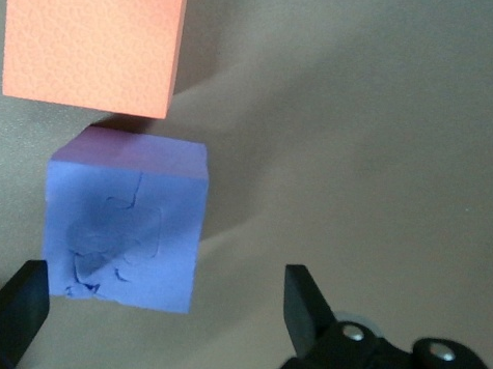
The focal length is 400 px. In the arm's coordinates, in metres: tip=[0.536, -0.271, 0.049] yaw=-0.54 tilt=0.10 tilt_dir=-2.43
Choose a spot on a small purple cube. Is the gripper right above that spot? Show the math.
Small purple cube: at (124, 232)
Where the gripper would land: (166, 284)
Gap right in the picture ≈ -0.016 m
Gap up in the picture ≈ 0.024 m
Picture right, in the arm's axes = (cos(yaw), sin(yaw)) = (cos(-0.54), sin(-0.54)) = (0.858, -0.514)
Picture up, in the arm's axes = (-sin(yaw), cos(yaw)) = (0.514, 0.858)
Move = gap right · picture right + gap up · picture up = -0.016 · (0.858, -0.514) + 0.024 · (0.514, 0.858) = (-0.001, 0.029) m
Goal = tip + move = (0.536, -0.271) + (-0.001, 0.029) = (0.535, -0.242) m
Distance to move = √((-0.001)² + 0.029²) = 0.029 m
Lined up (within 0.02 m)? 0.029 ≥ 0.02, so no
